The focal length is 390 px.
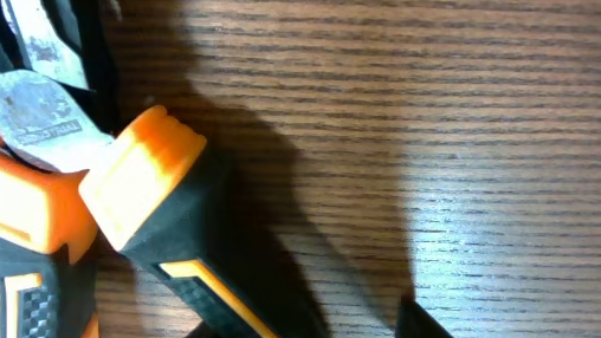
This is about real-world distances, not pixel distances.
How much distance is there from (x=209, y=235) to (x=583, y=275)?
0.287 feet

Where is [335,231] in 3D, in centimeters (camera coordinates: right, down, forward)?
(0.8, 1.4, 8.4)

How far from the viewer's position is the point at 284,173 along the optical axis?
79 mm

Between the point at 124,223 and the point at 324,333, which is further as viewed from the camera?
the point at 324,333

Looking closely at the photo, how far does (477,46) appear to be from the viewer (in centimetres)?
6.6

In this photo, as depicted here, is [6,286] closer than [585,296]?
Yes

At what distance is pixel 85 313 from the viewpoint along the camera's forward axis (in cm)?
8.3

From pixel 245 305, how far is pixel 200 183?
0.083ft

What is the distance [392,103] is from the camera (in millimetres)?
71

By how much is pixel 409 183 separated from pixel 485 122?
0.062 ft

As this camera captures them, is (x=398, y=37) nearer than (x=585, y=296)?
Yes

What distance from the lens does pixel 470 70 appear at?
0.222 ft

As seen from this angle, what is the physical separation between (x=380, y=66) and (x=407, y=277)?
1.98 inches

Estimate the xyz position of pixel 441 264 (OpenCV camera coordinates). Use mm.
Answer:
(33, 22, 87)

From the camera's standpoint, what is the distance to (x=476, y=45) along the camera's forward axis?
6.6 cm

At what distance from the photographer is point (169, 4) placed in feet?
0.215

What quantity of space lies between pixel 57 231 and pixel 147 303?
0.040 metres

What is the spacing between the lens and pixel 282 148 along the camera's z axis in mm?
76

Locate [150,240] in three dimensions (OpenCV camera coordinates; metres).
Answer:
(-0.024, 0.012, 0.063)

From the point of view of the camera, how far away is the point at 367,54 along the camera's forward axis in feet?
0.221

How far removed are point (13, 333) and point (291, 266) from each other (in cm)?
5.5
